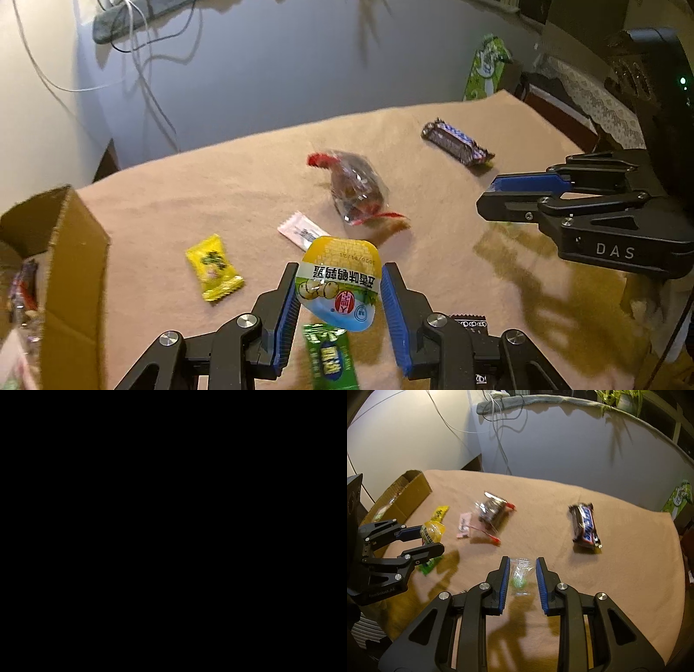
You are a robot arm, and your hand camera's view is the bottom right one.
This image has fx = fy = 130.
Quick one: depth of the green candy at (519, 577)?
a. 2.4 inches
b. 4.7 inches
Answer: b
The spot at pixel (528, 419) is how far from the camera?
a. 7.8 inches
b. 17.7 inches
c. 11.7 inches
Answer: b
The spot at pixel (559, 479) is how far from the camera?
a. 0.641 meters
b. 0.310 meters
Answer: a
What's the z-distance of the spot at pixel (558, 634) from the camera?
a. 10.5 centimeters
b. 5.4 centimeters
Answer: a
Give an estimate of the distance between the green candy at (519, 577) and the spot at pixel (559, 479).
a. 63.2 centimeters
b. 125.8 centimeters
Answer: a
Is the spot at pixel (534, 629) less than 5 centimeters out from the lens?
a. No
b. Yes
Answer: a
